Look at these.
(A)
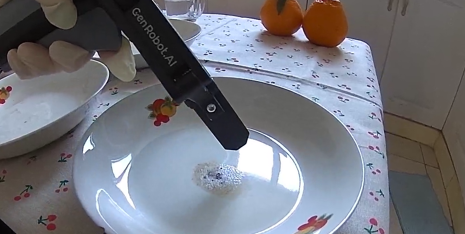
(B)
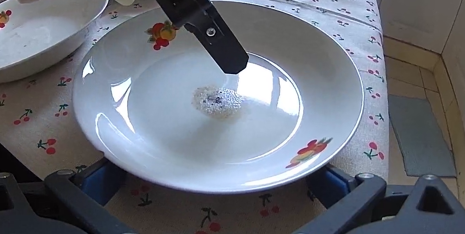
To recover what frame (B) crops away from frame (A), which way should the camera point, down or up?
up

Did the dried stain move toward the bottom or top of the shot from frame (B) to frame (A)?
bottom

